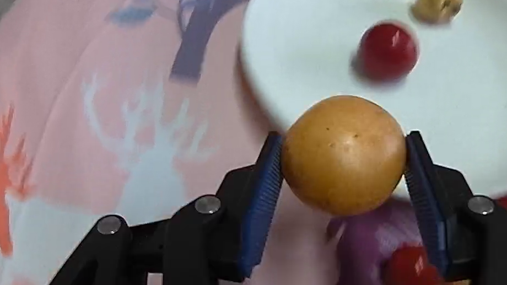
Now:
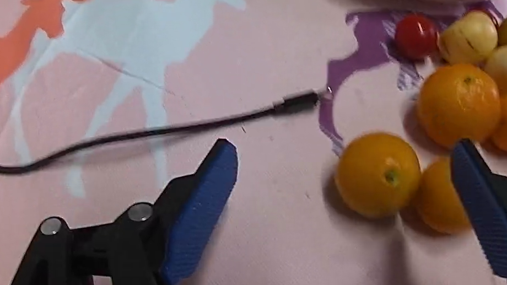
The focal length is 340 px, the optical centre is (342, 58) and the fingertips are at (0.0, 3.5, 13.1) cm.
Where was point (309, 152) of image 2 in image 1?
out of view
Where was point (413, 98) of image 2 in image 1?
out of view
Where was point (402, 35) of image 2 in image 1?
[396, 268]
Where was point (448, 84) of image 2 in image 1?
out of view
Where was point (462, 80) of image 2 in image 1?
out of view
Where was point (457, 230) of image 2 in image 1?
out of view
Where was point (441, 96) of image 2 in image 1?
out of view
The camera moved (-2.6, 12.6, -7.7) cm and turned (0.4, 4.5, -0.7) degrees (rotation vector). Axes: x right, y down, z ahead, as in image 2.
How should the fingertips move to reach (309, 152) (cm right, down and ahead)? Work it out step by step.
Match in image 1: out of view, so can't triangulate
Estimated depth ≈ 16.2 cm
Right of the camera = (x - centre x) * depth / focal length = (309 - 342) * 16.2 / 340 = -1.6 cm
Down from the camera = (y - centre y) * depth / focal length = (152 - 58) * 16.2 / 340 = 4.5 cm
From the fingertips = (right, down, depth) - fingertips = (-1.6, 4.5, 16.2) - (0.0, 3.5, 13.1) = (-1.6, 1.0, 3.1) cm
Between the fingers? no
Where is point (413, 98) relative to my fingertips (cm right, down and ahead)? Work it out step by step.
Match in image 1: out of view, so can't triangulate
Estimated depth ≈ 20.5 cm
Right of the camera = (x - centre x) * depth / focal length = (413 - 342) * 20.5 / 340 = 4.3 cm
Down from the camera = (y - centre y) * depth / focal length = (98 - 58) * 20.5 / 340 = 2.4 cm
From the fingertips = (right, down, depth) - fingertips = (4.3, 2.4, 20.5) - (0.0, 3.5, 13.1) = (4.3, -1.1, 7.4) cm
Between the fingers? no
